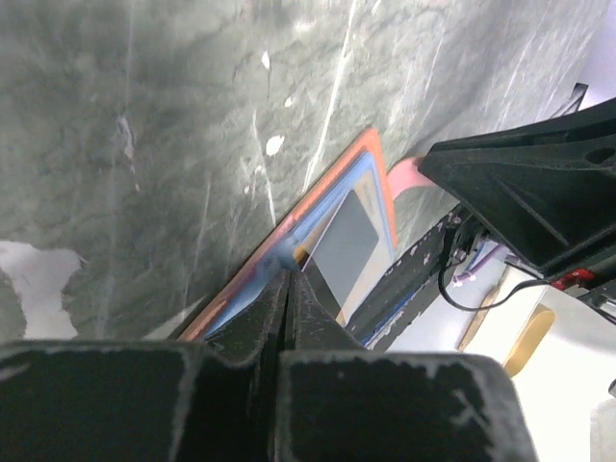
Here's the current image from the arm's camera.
**Question:** How much distance separates the camera from pixel (x=576, y=166)?
**Answer:** Close to 14.7 cm.

**Question:** Please tell me whether pixel (x=572, y=359) or pixel (x=331, y=52) is farther from the camera.
**Answer:** I'd go with pixel (x=572, y=359).

**Question:** Estimate how far from the lens pixel (x=257, y=38) is.
**Answer:** I'd say 11.0 cm.

**Question:** does pixel (x=82, y=444) sit closer to the lens than pixel (x=408, y=245) does
Yes or no?
**Answer:** Yes

**Question:** Where along the depth axis is pixel (x=231, y=207), counting from the camera?
**Answer:** I'd estimate 13.2 cm.

